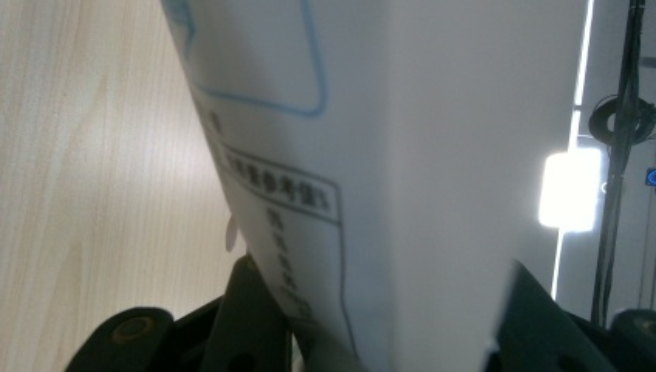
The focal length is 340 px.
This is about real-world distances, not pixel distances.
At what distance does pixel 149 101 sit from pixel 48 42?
0.250ft

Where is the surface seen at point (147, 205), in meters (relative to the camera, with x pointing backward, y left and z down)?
(-0.222, 0.119, 0.012)

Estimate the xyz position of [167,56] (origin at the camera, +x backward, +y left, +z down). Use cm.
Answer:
(-23.2, 11.0, -9.1)

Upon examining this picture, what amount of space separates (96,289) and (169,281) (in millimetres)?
84

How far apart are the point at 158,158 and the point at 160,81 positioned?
52 mm

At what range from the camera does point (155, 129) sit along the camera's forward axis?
22.5 cm

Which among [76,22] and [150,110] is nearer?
[76,22]

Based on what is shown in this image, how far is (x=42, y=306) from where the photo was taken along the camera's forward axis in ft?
0.481

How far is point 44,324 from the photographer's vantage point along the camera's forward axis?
0.487 feet

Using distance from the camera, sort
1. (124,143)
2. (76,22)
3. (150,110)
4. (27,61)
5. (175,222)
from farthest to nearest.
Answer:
1. (175,222)
2. (150,110)
3. (124,143)
4. (76,22)
5. (27,61)

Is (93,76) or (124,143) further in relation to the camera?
(124,143)

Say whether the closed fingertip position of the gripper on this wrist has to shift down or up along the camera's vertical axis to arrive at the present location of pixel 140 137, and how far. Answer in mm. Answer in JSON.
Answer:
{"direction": "up", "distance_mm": 39}

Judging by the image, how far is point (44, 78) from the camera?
13.8 cm

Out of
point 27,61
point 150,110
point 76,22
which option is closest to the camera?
point 27,61

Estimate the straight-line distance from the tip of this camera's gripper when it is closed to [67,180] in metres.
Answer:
0.136

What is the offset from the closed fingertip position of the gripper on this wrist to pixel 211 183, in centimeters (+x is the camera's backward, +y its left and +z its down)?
(-22.0, 12.3, -1.2)

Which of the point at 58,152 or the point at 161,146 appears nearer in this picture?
the point at 58,152

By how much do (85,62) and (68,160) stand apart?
1.88 inches

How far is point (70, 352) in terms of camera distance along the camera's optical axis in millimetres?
165

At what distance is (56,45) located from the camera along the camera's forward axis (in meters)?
0.143

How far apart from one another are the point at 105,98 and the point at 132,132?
28 millimetres

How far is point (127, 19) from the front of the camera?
187mm

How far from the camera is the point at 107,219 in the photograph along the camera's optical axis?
184mm

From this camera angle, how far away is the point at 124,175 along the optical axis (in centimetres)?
19.6

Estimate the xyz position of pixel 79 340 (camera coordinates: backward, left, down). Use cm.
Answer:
(-17.1, 12.7, 7.8)
